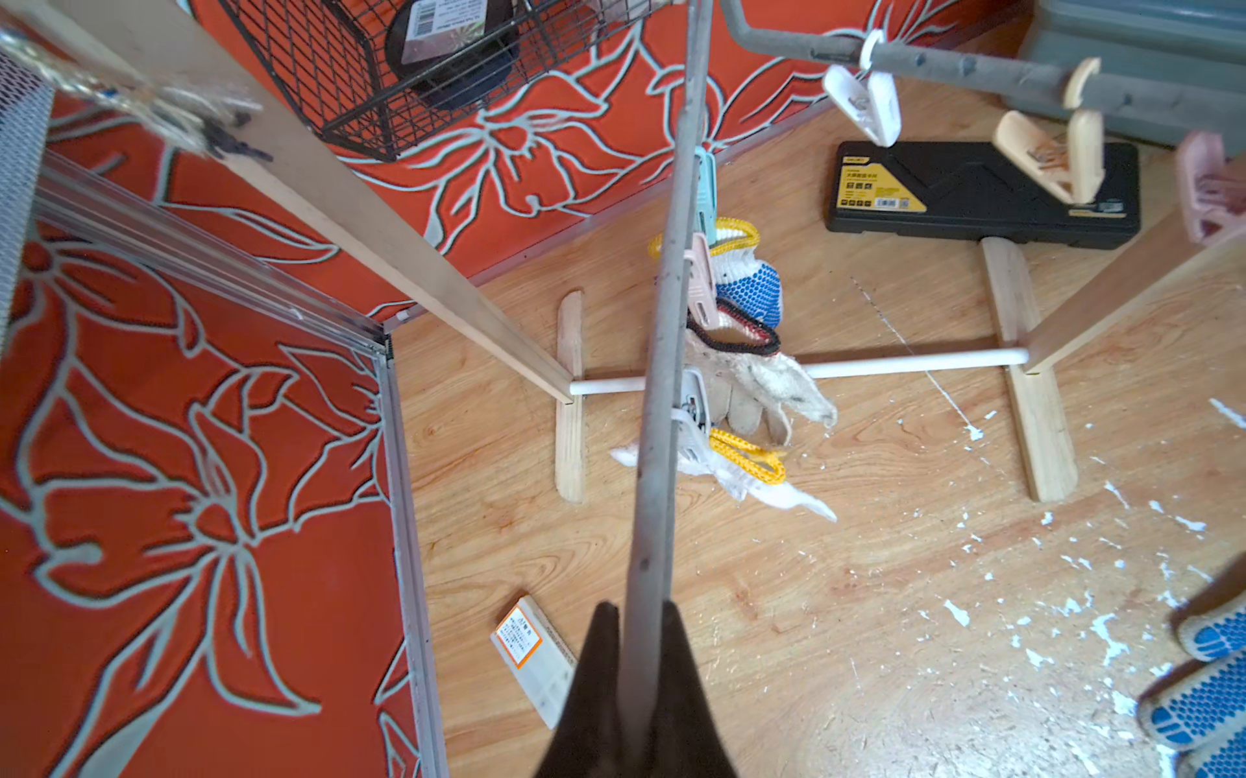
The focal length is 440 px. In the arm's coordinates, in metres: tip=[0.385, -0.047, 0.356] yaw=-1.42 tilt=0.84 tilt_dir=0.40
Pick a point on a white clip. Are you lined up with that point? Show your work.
White clip: pixel (876, 95)
Where the gripper would land, going straight down: (728, 559)
Error right in the picture ≈ 0.101 m
Error up in the picture ≈ 0.207 m
Picture right, in the arm's axes = (cos(yaw), sin(yaw)) = (cos(-1.42), sin(-1.42)) = (0.150, -0.989)
Picture up, in the arm's axes = (-sin(yaw), cos(yaw)) = (0.989, 0.150)
Move = error right × picture right + error up × picture up = 0.101 × (0.150, -0.989) + 0.207 × (0.989, 0.150) = (0.220, -0.069) m
Target = tip + move = (0.385, -0.047) + (0.220, -0.069) = (0.605, -0.116) m
Distance to move = √(0.220² + (-0.069)²) = 0.231 m
Lined up (within 0.02 m)? 0.231 ≥ 0.02, so no
